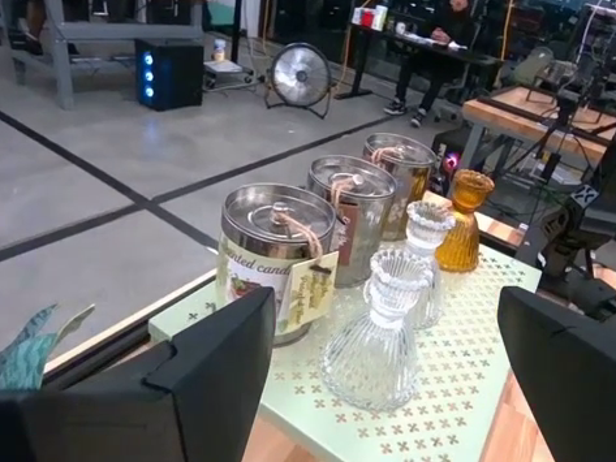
How far off is pixel (82, 211) from whoever took this picture?
[A] 1050 cm
[B] 481 cm
[C] 2293 cm
[D] 220 cm
-> [D] 220 cm
pixel (417, 216) further than 40 cm from cam
[A] Yes
[B] No
-> [B] No
In this picture, how far from the camera is pixel (274, 132)?
[A] 356 cm
[B] 573 cm
-> [A] 356 cm
